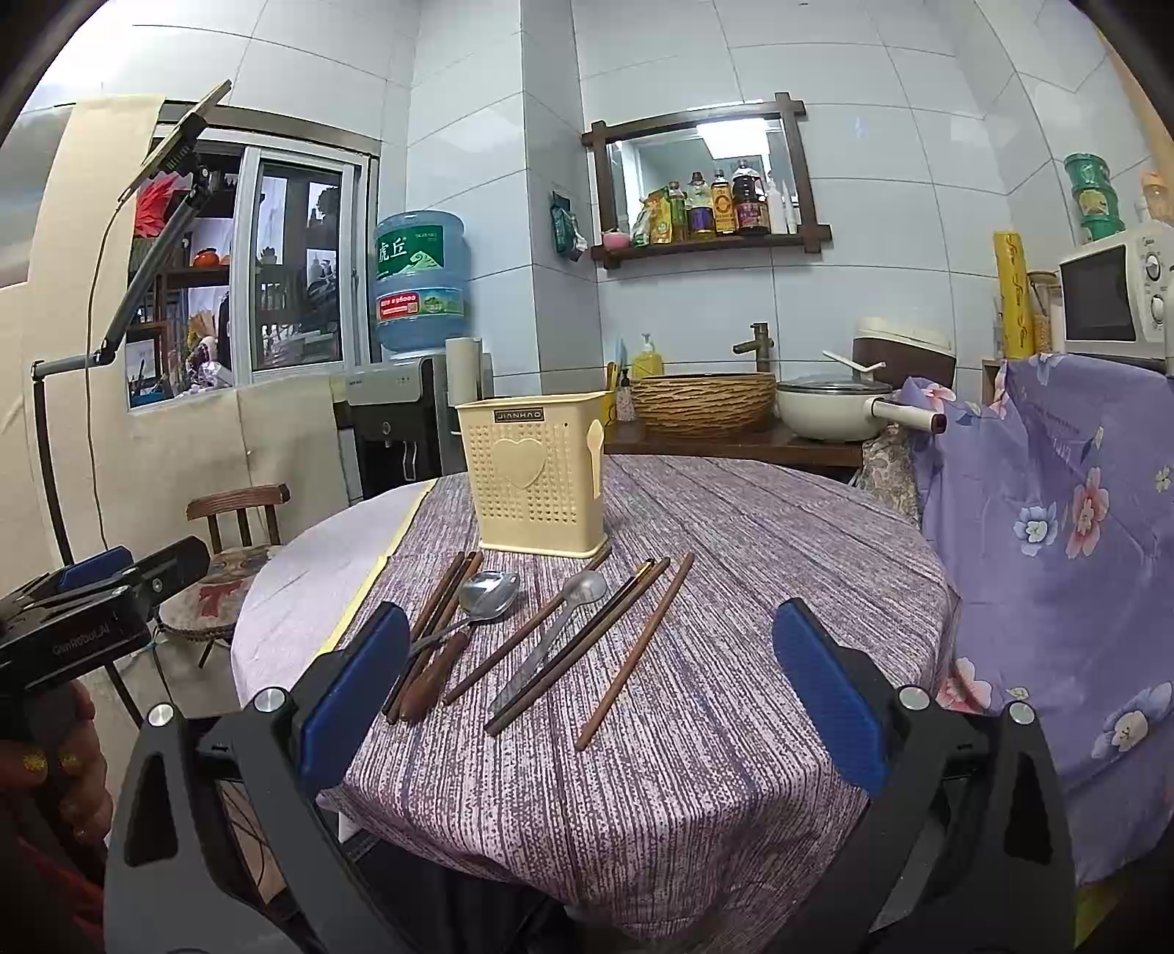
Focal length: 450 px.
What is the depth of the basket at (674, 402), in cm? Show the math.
Physical span ≈ 13.4 cm
Edges: (703, 375), (705, 434)
Span in pixels = √((705 − 703)² + (434 − 375)²) = 59 px
Distance = focal length × physical span ÷ span in pixels = 450 × 13.4 ÷ 59 = 102.2 cm
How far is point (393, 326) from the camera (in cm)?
105.9
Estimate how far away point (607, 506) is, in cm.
59.1
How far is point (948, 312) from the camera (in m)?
0.967
